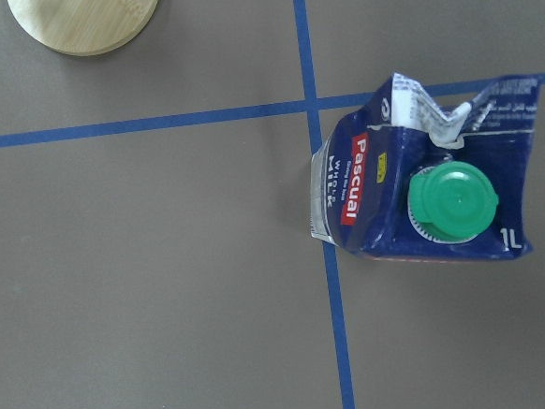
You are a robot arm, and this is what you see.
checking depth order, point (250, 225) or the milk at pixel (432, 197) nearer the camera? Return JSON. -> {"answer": "milk at pixel (432, 197)"}
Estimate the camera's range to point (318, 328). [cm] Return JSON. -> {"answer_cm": 36.2}
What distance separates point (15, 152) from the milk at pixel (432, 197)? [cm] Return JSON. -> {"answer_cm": 34.2}
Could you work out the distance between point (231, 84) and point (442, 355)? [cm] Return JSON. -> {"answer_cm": 28.8}
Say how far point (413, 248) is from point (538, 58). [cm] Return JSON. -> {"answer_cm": 29.7}
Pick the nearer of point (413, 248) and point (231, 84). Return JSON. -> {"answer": "point (413, 248)"}
